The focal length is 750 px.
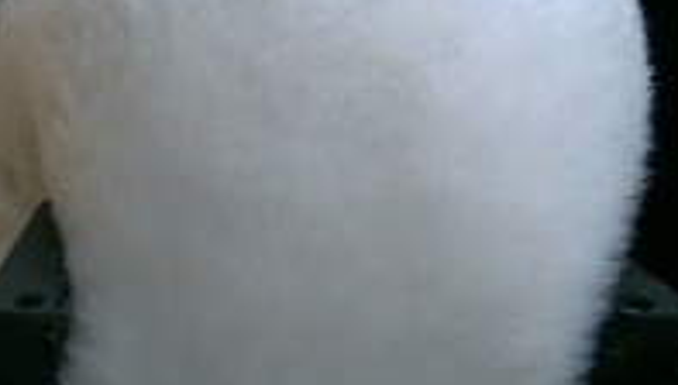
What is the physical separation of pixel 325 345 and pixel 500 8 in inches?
1.53

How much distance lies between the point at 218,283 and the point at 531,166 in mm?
34

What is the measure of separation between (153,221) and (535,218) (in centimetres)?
4.0

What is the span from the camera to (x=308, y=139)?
0.078 metres

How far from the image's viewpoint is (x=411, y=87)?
78mm

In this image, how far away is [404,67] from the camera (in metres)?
0.078

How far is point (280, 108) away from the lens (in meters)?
0.078

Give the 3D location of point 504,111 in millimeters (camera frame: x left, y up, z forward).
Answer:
(-16, 8, 79)

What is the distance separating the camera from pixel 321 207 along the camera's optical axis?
0.077 meters

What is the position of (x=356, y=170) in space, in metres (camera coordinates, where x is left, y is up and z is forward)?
(-0.001, 0.002, 0.077)

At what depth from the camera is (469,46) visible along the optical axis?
7.9cm

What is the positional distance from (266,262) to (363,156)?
0.015 metres

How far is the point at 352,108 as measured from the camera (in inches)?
3.07

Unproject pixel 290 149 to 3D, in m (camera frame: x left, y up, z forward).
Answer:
(0.005, 0.004, 0.078)

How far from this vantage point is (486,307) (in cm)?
7.7

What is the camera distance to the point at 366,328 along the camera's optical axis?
0.077 meters

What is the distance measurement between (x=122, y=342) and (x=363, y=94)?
0.037 meters
